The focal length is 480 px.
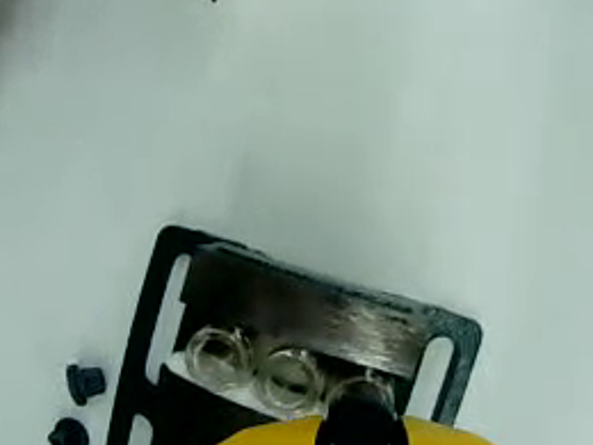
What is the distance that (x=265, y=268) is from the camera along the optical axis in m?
0.152

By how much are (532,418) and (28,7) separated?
12.87 inches

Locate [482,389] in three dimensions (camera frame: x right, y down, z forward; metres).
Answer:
(0.074, 0.070, 0.180)

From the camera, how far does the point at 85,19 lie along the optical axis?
8.57 inches

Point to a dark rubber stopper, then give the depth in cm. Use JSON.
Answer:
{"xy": [361, 418], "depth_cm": 11.6}

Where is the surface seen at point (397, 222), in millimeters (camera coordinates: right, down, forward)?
(40, 0, 190)

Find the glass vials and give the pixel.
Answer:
(295, 382)

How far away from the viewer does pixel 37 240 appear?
0.207 m

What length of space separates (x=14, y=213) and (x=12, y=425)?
0.107 meters

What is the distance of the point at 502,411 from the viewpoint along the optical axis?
178 mm

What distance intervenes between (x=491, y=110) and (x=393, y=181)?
0.054 metres

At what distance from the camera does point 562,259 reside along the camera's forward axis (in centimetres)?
18.1

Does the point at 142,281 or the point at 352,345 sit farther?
the point at 142,281

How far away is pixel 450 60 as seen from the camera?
195mm

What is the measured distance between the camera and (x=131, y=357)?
192 millimetres

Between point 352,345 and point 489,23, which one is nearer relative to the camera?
point 352,345

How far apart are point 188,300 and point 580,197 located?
0.163 m

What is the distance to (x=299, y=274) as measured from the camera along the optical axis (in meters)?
0.154
